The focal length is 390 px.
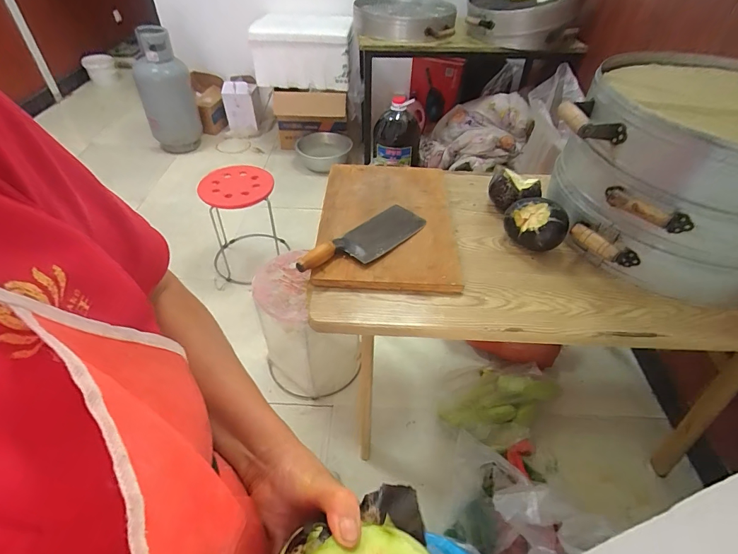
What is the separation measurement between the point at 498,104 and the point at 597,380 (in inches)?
58.51

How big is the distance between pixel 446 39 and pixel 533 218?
168.8 cm

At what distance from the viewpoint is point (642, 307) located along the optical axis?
82.8 centimetres

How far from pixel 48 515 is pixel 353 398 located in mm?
1283

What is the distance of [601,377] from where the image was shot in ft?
5.031

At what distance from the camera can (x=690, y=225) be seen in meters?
0.745

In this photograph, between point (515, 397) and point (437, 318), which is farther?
point (515, 397)

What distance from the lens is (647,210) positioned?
724 mm

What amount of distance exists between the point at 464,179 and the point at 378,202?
0.903 feet

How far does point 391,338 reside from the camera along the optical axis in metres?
1.556

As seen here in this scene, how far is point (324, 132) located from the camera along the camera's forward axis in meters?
2.437

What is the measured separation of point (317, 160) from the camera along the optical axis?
234.6cm

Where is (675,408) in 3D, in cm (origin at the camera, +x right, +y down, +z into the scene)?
(109.9, 47.3, 141.4)

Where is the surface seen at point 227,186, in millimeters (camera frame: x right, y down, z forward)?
(-648, -412, 1801)

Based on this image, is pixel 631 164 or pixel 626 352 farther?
pixel 626 352

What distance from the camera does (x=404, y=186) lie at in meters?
1.045

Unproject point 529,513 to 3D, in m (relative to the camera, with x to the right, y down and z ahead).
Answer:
(0.335, 0.495, 0.824)

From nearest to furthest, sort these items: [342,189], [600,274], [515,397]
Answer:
[600,274] < [342,189] < [515,397]

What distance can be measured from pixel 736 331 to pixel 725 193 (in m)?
0.294

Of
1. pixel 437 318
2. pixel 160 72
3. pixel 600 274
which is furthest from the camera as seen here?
pixel 160 72

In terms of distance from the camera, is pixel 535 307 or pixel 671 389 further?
pixel 671 389

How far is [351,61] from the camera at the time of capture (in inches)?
87.27

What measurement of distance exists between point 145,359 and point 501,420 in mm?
1297
